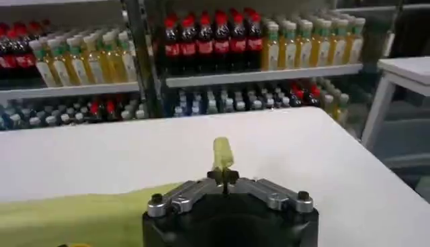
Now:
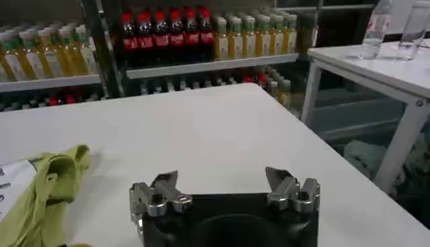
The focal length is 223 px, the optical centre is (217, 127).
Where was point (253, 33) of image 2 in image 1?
[309, 39]
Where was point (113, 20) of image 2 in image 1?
[155, 25]
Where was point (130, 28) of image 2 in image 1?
[172, 34]
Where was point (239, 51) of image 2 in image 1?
[291, 60]
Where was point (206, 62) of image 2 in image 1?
[252, 72]
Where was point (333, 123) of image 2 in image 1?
[393, 143]
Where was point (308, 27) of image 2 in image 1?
[377, 33]
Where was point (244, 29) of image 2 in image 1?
[299, 35]
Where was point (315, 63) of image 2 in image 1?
[387, 77]
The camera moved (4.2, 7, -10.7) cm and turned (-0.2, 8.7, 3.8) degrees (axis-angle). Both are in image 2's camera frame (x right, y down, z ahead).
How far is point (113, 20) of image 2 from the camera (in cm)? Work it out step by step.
Same point in image 1: (155, 25)
Lens distortion: small
With the camera's turn undone = (155, 25) rotated by (0.2, -8.7, -3.8) degrees = (109, 24)
Parallax in x = 109 - 113 = -4 px, too small to triangulate
Depth by eye ≈ 93.4 cm
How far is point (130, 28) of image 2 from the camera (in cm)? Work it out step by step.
Same point in image 1: (172, 34)
Lens distortion: small
With the camera's turn undone = (172, 34) rotated by (0.2, -8.7, -3.8) degrees = (129, 33)
Parallax in y = 33 - 28 = 5 px, too small to triangulate
Depth by eye ≈ 97.4 cm
